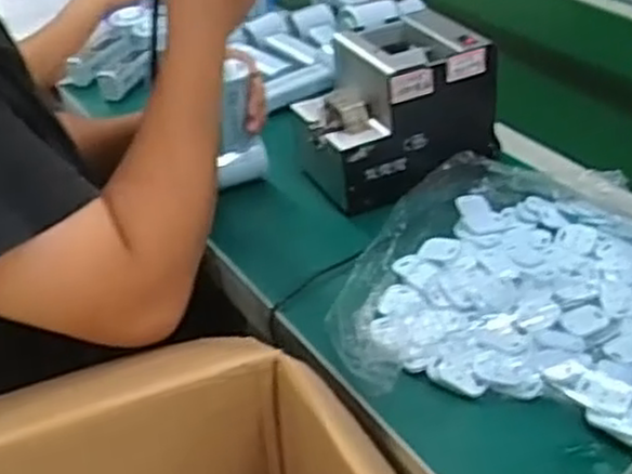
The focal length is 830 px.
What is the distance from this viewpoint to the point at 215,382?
0.525 metres

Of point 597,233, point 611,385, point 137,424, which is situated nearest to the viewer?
point 137,424

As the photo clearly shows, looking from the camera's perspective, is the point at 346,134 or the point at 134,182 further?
the point at 346,134

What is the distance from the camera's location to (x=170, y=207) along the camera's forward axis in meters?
0.629

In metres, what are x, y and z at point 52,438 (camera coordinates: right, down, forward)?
(-0.163, 0.125, 0.530)

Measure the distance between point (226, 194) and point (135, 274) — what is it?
13.72 inches

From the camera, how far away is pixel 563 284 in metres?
0.723

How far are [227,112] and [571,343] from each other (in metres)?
0.401

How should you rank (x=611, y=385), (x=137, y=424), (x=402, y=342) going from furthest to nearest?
(x=402, y=342) > (x=611, y=385) > (x=137, y=424)

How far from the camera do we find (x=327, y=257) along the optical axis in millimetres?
795

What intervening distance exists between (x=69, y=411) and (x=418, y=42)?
0.531 meters

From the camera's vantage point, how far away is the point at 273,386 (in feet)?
1.750

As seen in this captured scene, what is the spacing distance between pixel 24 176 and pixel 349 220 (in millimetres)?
378

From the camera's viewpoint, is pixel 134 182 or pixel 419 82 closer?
pixel 134 182

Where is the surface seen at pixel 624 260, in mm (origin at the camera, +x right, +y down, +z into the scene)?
(277, 21, 723)

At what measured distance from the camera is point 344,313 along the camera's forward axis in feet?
2.293

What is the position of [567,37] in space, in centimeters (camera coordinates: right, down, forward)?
(45.3, -36.0, 145.7)

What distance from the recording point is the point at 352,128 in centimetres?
84.1

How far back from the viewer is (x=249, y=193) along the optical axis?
94.6cm

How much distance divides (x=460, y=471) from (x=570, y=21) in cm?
106.1

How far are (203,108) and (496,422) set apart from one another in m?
0.338

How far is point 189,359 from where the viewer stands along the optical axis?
1.902 ft

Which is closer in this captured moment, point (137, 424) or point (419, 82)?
point (137, 424)
